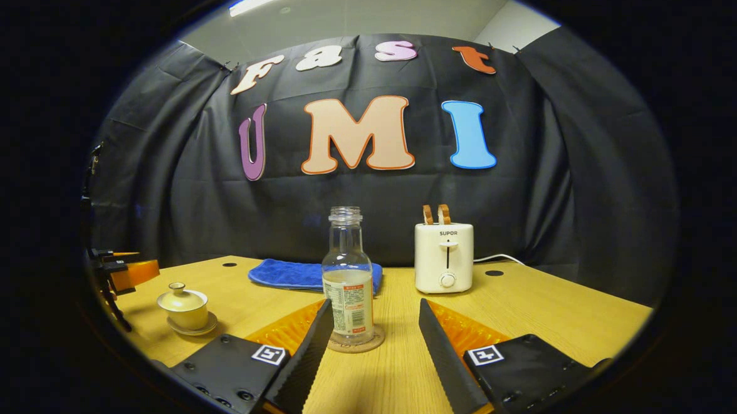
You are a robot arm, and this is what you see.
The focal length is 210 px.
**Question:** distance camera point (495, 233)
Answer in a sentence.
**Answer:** Relative to the camera, point (495, 233) sits at a depth of 21.8 inches.

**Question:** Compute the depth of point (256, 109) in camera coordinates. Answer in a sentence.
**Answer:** The distance from the camera to point (256, 109) is 26.6 inches.

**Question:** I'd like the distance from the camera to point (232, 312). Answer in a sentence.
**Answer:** In this image, the depth of point (232, 312) is roughly 9.8 inches.

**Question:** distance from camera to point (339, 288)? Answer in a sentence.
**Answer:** Point (339, 288) has a depth from the camera of 7.7 inches.

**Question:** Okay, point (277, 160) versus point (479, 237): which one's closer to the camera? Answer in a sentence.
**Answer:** Of point (479, 237) and point (277, 160), the one nearer the lens is point (479, 237).

